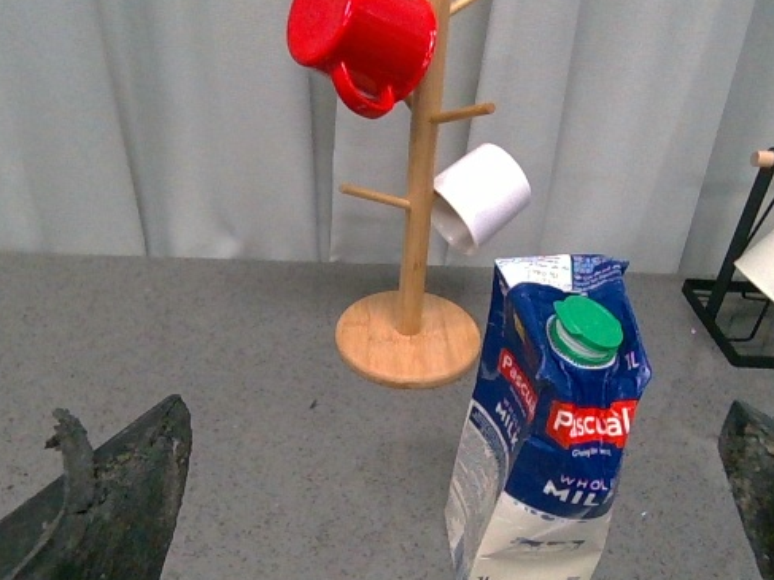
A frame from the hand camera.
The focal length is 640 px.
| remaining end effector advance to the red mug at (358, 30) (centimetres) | 32.2 |
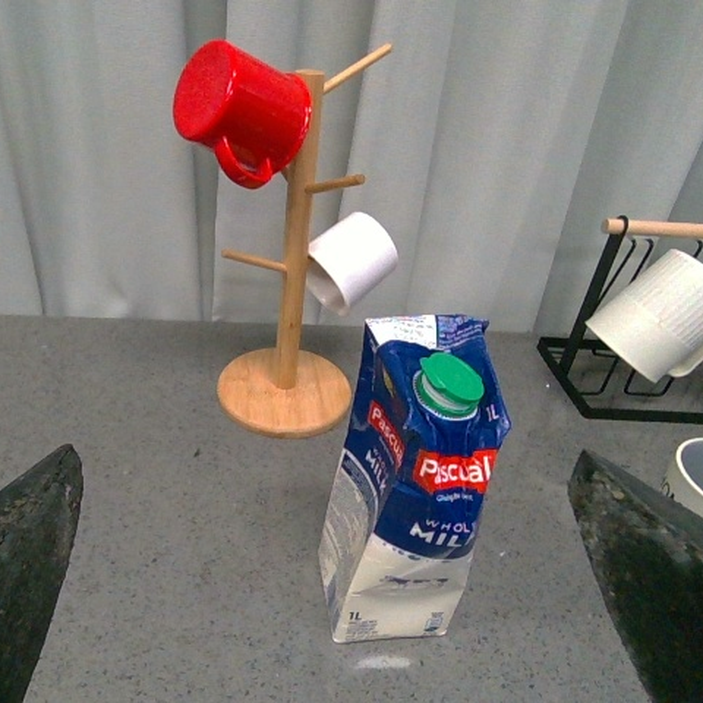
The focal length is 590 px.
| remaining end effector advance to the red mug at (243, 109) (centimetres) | 32.4 |
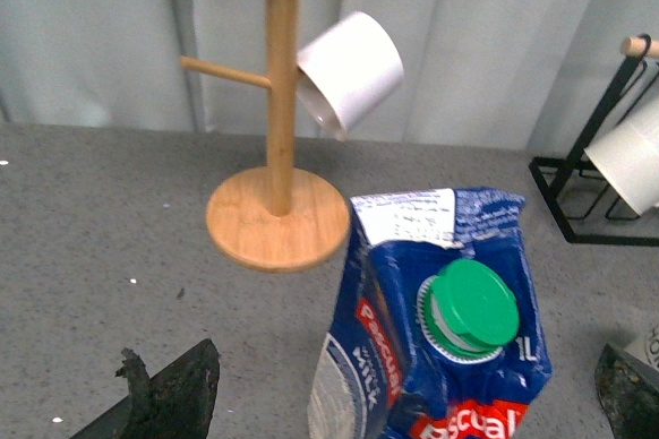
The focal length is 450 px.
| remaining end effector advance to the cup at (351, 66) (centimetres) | 27.3 |
